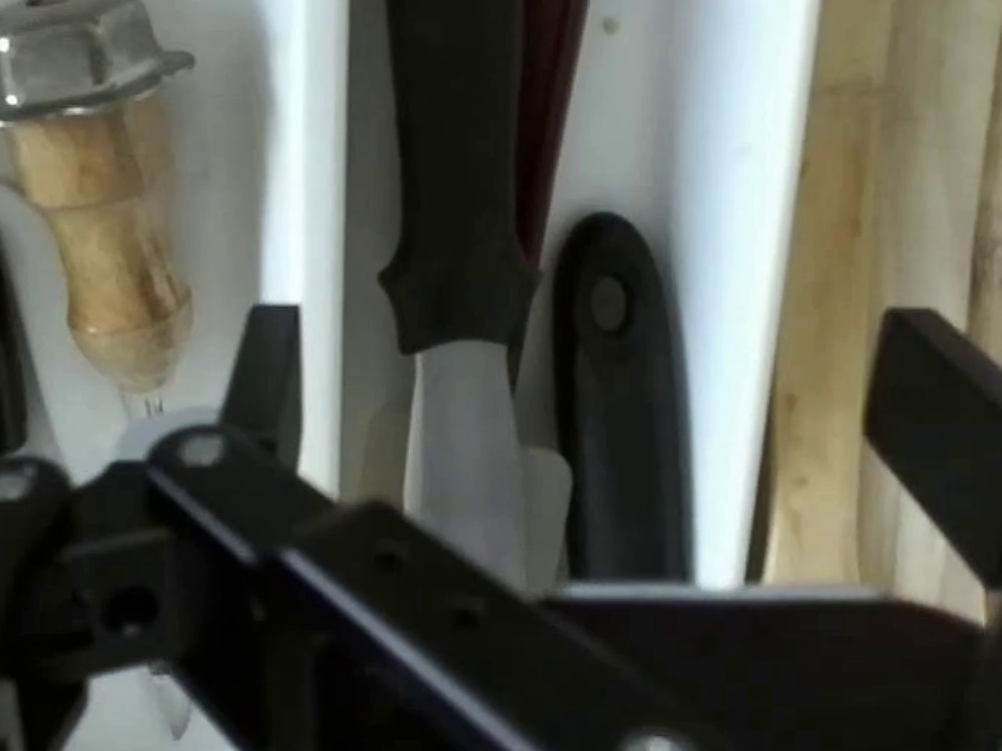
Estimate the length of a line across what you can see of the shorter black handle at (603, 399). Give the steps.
Real size ≈ 3.1 cm
Edges: (555, 402), (686, 396)
Size in pixels = √((686 − 555)² + (402 − 396)²) = 131 px
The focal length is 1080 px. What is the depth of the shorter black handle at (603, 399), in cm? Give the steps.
Depth = focal length × real size ÷ size in pixels = 1080 × 3.1 ÷ 131 = 25.6 cm
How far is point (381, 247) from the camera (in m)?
0.244
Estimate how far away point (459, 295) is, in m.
0.231
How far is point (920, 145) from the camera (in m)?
0.242
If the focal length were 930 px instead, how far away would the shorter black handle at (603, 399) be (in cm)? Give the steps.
Depth = focal length × real size ÷ size in pixels = 930 × 3.1 ÷ 131 = 22.0 cm
